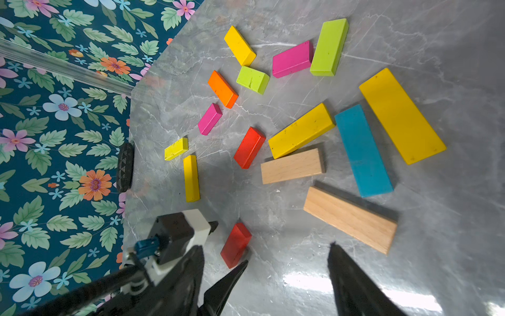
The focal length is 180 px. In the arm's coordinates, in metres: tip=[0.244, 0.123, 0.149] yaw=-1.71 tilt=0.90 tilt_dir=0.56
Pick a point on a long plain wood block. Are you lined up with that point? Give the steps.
Long plain wood block: pixel (360, 223)
Going straight down, the gripper lands at: (333, 222)
Error right in the image ≈ 0.026 m
Error up in the image ≈ 0.003 m
Image right, in the arm's axes = (cos(yaw), sin(yaw)) = (cos(-1.71), sin(-1.71)) = (-0.139, -0.990)
Image up, in the arm's axes = (-sin(yaw), cos(yaw)) = (0.990, -0.139)
Move = error right · image right + error up · image up = 0.026 · (-0.139, -0.990) + 0.003 · (0.990, -0.139) = (-0.001, -0.026) m
Goal = tip + move = (0.244, 0.123) + (-0.001, -0.026) = (0.243, 0.097) m
Distance to move = √((-0.001)² + (-0.026)²) = 0.026 m
Lined up (within 0.02 m)? 0.026 ≥ 0.02, so no
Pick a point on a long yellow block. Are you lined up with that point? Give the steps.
Long yellow block: pixel (418, 143)
Going straight down, the gripper lands at: (333, 222)
Error right in the image ≈ 0.078 m
Error up in the image ≈ 0.072 m
Image right, in the arm's axes = (cos(yaw), sin(yaw)) = (cos(-1.71), sin(-1.71)) = (-0.139, -0.990)
Image up, in the arm's axes = (-sin(yaw), cos(yaw)) = (0.990, -0.139)
Move = error right · image right + error up · image up = 0.078 · (-0.139, -0.990) + 0.072 · (0.990, -0.139) = (0.060, -0.087) m
Goal = tip + move = (0.244, 0.123) + (0.060, -0.087) = (0.304, 0.036) m
Distance to move = √(0.060² + (-0.087)²) = 0.106 m
Lined up (within 0.02 m)? 0.106 ≥ 0.02, so no
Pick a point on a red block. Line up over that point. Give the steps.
Red block: pixel (239, 237)
Going straight down, the gripper lands at: (333, 222)
Error right in the image ≈ -0.141 m
Error up in the image ≈ -0.035 m
Image right, in the arm's axes = (cos(yaw), sin(yaw)) = (cos(-1.71), sin(-1.71)) = (-0.139, -0.990)
Image up, in the arm's axes = (-sin(yaw), cos(yaw)) = (0.990, -0.139)
Move = error right · image right + error up · image up = -0.141 · (-0.139, -0.990) + (-0.035) · (0.990, -0.139) = (-0.015, 0.144) m
Goal = tip + move = (0.244, 0.123) + (-0.015, 0.144) = (0.229, 0.267) m
Distance to move = √((-0.015)² + 0.144²) = 0.145 m
Lined up to begin with (within 0.02 m)? 0.145 ≥ 0.02, so no
